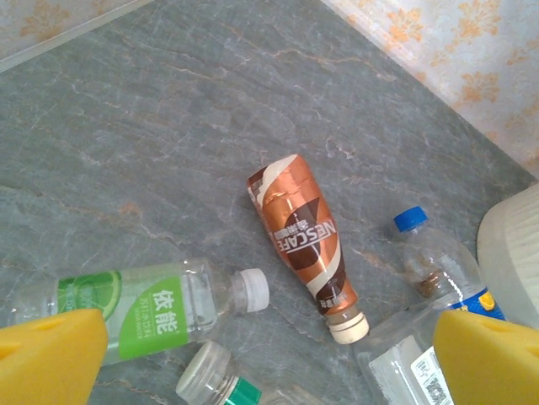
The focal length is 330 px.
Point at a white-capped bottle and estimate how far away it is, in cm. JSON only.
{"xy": [162, 307], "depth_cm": 20.9}
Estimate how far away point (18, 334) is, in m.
0.075
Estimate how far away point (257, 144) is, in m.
0.355
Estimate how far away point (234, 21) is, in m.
0.422
